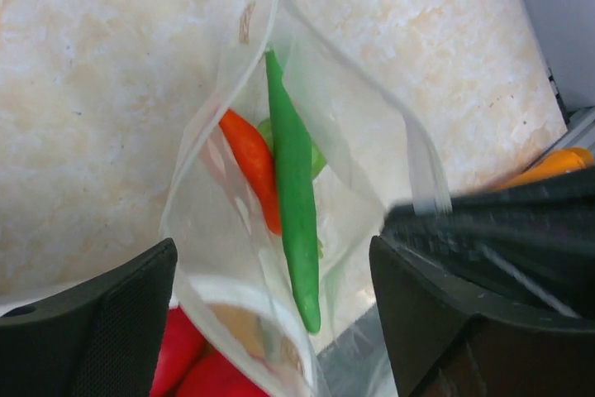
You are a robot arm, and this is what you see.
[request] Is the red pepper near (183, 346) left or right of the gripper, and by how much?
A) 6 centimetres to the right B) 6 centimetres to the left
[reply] B
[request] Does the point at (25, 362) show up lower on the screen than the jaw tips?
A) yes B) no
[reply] A
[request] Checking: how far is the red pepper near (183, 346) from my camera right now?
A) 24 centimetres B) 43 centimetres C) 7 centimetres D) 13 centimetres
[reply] A
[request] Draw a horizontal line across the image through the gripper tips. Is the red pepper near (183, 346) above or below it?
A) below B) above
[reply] A
